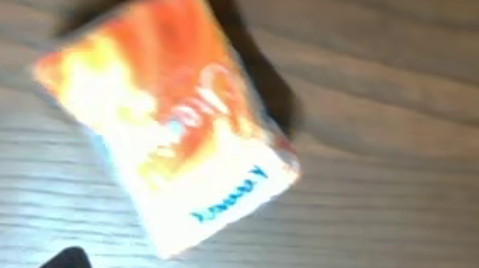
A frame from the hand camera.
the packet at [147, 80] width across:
4.6 cm.
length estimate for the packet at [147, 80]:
6.9 cm.
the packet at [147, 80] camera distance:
15.4 cm.
